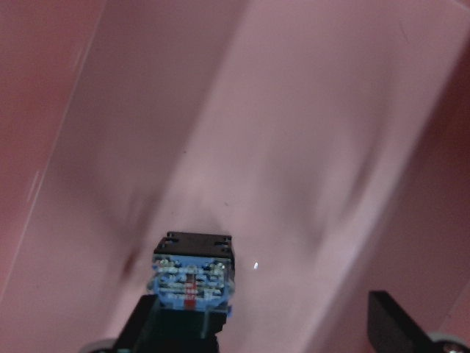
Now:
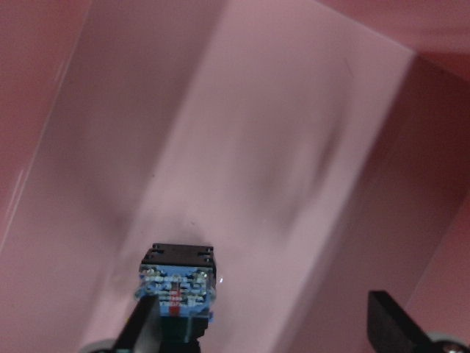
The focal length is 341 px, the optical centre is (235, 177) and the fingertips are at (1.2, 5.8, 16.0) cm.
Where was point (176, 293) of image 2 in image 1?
[192, 285]
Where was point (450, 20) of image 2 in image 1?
out of view
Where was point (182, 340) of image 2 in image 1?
[198, 336]
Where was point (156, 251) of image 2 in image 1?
[171, 240]
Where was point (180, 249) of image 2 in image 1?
[196, 238]
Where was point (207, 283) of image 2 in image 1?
[225, 275]
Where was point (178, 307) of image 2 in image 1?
[194, 301]
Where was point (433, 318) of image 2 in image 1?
out of view
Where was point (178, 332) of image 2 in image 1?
[194, 327]
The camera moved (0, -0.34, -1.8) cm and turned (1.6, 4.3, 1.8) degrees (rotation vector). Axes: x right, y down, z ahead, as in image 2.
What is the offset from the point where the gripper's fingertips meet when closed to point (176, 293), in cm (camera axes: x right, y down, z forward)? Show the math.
Match in image 1: (192, 285)
Lens distortion: small
Corrected for the turn = (192, 285) rotated by (-1.6, -4.3, -1.8) degrees = (169, 299)
Parallax in x = 169 - 176 = -7 px, too small to triangulate
Estimated depth ~ 15.4 cm
Right of the camera = (x - centre x) * depth / focal length = (176 - 235) * 15.4 / 341 = -2.7 cm
Down from the camera = (y - centre y) * depth / focal length = (293 - 177) * 15.4 / 341 = 5.2 cm
From the fingertips = (right, down, depth) - fingertips = (-2.7, 5.2, 15.4) - (1.2, 5.8, 16.0) = (-3.9, -0.6, -0.6) cm
Would closing now pinch that exact spot? maybe
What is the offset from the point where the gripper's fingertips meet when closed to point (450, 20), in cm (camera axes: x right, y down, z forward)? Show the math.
Match in image 1: out of view, so can't triangulate
Estimated depth ~ 14.8 cm
Right of the camera = (x - centre x) * depth / focal length = (450 - 235) * 14.8 / 341 = 9.3 cm
Down from the camera = (y - centre y) * depth / focal length = (20 - 177) * 14.8 / 341 = -6.8 cm
From the fingertips = (right, down, depth) - fingertips = (9.3, -6.8, 14.8) - (1.2, 5.8, 16.0) = (8.1, -12.6, -1.2) cm
Would closing now pinch that exact spot? no
